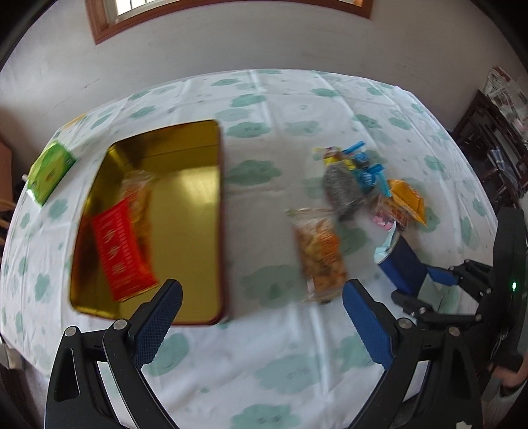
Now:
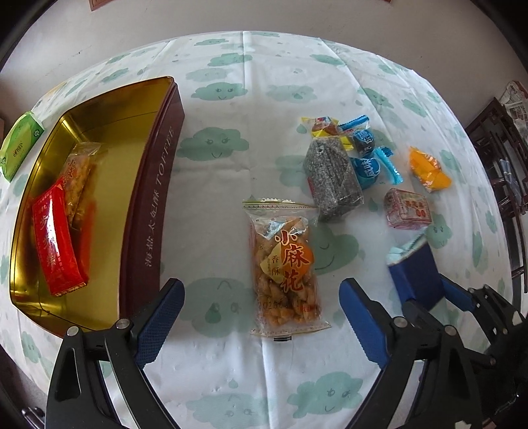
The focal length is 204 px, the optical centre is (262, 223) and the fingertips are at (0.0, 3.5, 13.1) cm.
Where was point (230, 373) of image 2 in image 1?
[290, 336]
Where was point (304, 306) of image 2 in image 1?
[337, 274]
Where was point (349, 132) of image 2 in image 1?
[350, 155]
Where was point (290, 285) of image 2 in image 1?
[326, 261]
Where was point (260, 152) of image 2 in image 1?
[290, 177]
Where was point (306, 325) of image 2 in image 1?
[340, 288]
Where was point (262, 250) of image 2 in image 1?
[305, 241]
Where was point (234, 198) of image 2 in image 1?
[278, 210]
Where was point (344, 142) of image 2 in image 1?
[348, 163]
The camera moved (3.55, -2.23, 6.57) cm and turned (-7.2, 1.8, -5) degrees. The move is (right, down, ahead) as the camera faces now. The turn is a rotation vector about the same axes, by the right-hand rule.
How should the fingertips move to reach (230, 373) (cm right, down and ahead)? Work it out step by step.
In image 1: (290, 336)
Lens distortion: too large to triangulate
Estimated depth ~ 11.7 cm
Right of the camera ~ -2.4 cm
Down from the camera ~ 10.9 cm
Offset = (right, down, depth) - fingertips = (-2.4, 10.9, 11.7) - (0.0, 3.5, 13.1) = (-2.4, 7.4, -1.4) cm
Would the fingertips close on that exact spot? no
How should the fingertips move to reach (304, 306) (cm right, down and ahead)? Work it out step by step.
In image 1: (337, 274)
Lens distortion: small
Without the rotation = (337, 274) rotated by (7.2, -1.8, 5) degrees = (325, 253)
Parallax in y = 253 - 306 = -53 px
Pixels from centre = 253 - 223 = 30 px
Depth = (focal length * move down - pixels from centre * move ahead) / parallax = (204 * (-2.23) - 30 * 6.57) / (-53) = (-454.92 - 197.1) / (-53) = -652.02 / (-53) = 12.3 cm
Right of the camera ~ 2.7 cm
Down from the camera ~ 5.4 cm
Offset = (right, down, depth) - fingertips = (2.7, 5.4, 12.3) - (0.0, 3.5, 13.1) = (2.7, 1.9, -0.8) cm
Would the fingertips close on that exact spot? maybe
